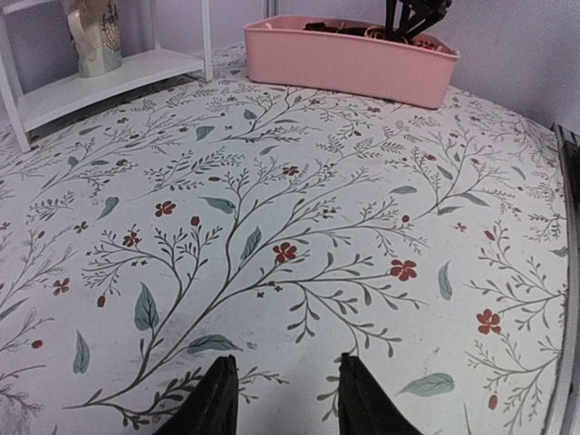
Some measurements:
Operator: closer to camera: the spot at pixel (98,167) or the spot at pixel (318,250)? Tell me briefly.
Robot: Going with the spot at pixel (318,250).
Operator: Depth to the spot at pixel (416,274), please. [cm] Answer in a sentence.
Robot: It's 17.5 cm away.
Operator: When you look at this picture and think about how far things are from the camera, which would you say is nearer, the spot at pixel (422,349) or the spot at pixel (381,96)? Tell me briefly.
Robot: the spot at pixel (422,349)
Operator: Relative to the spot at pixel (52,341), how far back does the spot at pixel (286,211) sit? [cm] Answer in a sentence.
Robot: That's about 8.7 cm.
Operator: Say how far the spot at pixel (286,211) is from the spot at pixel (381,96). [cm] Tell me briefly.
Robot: 26.1 cm
